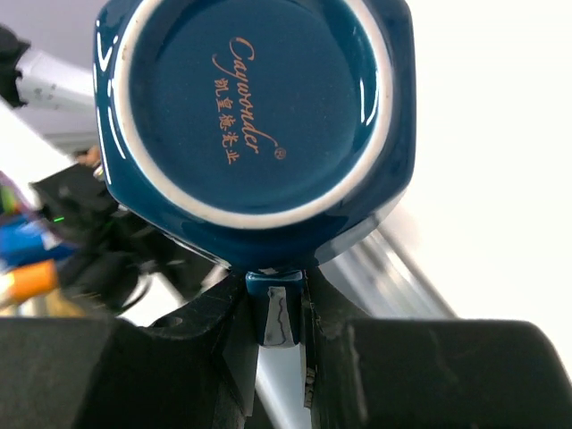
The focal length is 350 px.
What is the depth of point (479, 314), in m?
0.345
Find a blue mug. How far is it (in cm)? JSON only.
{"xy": [256, 118], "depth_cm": 7.8}
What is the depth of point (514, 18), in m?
0.277
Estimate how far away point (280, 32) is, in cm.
7.9
